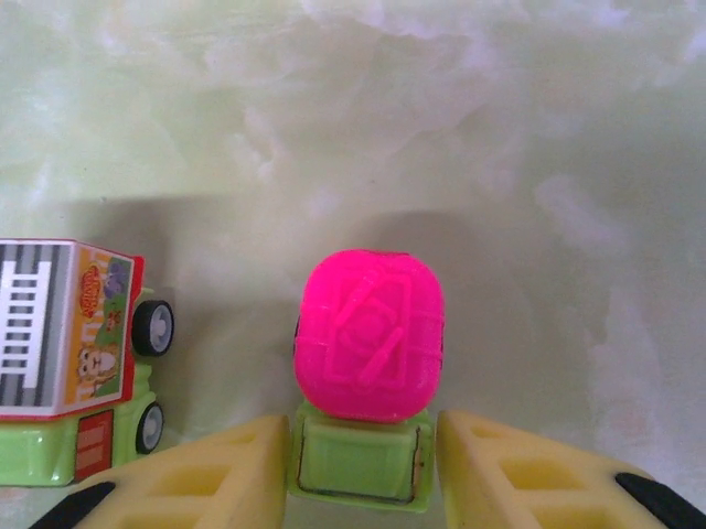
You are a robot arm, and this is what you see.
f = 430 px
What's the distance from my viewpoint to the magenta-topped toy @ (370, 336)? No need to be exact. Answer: Approx. 7cm
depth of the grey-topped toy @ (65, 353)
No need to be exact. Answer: Approx. 7cm
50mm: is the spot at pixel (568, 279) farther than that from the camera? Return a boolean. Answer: True
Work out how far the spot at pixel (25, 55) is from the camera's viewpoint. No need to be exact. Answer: Approx. 12cm
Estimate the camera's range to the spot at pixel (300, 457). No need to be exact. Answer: Approx. 8cm
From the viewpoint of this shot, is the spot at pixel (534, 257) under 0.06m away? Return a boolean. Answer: False
